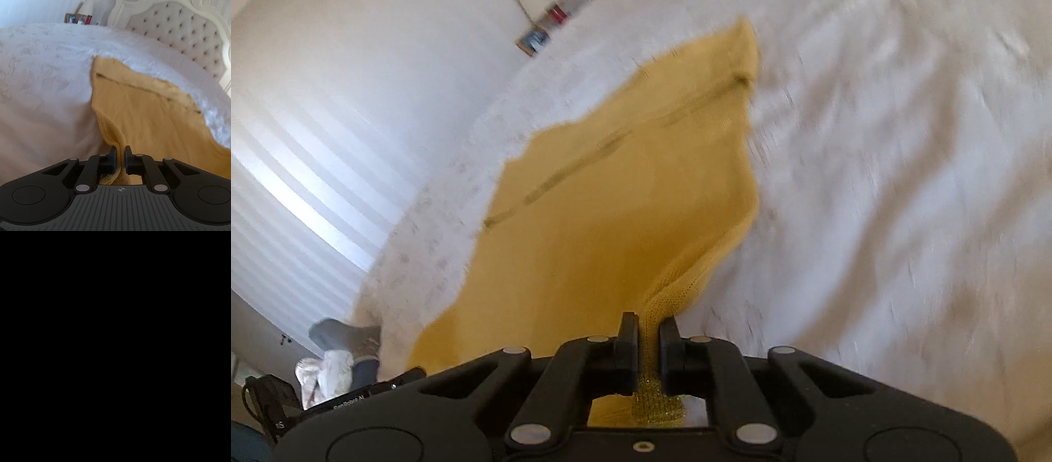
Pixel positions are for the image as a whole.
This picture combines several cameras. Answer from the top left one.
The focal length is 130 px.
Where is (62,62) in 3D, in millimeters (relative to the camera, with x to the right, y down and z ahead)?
(-140, -138, 306)

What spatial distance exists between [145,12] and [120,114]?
1.472 meters

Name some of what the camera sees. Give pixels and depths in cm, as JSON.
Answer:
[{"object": "tufted headboard", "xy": [184, 35], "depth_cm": 108.2}, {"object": "white bed", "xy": [34, 88], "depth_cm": 20.3}, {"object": "mustard-yellow knitted garment", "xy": [149, 120], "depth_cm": 26.6}]

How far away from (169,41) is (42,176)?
5.074ft

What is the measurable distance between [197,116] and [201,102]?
21.7 cm

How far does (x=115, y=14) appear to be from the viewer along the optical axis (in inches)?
48.32

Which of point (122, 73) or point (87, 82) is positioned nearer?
point (87, 82)

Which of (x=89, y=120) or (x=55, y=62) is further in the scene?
(x=55, y=62)

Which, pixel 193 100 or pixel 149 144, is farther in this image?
pixel 193 100

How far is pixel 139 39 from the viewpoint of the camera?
107.0 cm

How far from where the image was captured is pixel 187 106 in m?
0.403

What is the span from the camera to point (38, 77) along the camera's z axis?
0.752ft

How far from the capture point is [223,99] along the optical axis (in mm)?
770

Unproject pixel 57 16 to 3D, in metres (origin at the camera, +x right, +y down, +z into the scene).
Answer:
(-0.703, -1.170, 1.095)

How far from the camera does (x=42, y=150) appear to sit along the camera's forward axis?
14.4 centimetres

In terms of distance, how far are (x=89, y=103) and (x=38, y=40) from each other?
1.217 feet

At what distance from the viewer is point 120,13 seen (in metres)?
1.202

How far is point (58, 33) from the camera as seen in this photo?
19.35 inches
